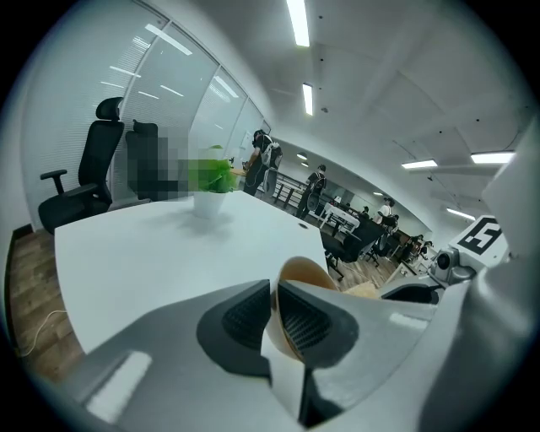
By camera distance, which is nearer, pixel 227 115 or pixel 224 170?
pixel 224 170

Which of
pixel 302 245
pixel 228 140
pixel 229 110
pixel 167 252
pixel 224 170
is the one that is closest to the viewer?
pixel 167 252

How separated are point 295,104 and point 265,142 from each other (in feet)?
7.820

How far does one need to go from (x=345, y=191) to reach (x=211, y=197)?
4.555 metres

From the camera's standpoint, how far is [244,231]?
409 millimetres

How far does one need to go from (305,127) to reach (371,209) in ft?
11.533

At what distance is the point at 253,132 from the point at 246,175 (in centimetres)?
204.9

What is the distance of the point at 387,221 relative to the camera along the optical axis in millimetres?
1419

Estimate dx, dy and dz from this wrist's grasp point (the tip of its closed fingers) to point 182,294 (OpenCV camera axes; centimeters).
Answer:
(-14.7, 6.8, 4.8)

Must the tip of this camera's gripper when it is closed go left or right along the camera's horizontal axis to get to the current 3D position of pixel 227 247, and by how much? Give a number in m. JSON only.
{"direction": "left", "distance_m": 0.119}

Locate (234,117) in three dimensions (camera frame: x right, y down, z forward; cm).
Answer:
(-77.9, -212.2, 224.6)

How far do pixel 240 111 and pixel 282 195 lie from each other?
258.3 centimetres

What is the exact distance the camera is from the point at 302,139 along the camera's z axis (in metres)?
3.641

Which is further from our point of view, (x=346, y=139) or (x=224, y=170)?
(x=346, y=139)

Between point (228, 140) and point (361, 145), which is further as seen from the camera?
point (361, 145)

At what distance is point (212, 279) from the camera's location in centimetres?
20.9

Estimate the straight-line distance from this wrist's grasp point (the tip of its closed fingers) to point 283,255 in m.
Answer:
0.274

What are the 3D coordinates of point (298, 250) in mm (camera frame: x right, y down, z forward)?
(94, 116, 438)

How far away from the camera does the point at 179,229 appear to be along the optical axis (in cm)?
28.1

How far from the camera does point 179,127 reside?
1374 mm

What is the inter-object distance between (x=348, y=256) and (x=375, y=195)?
342.9 centimetres

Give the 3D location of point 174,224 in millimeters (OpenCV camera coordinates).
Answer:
(-258, 17, 289)

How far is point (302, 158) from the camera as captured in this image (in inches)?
157.23

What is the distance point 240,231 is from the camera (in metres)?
0.401

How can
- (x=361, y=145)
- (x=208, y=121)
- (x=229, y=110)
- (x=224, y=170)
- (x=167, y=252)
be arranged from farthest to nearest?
(x=361, y=145)
(x=229, y=110)
(x=208, y=121)
(x=224, y=170)
(x=167, y=252)

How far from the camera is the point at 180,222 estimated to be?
307 millimetres

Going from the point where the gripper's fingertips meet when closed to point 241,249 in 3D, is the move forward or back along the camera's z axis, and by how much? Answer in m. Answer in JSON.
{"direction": "forward", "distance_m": 0.215}
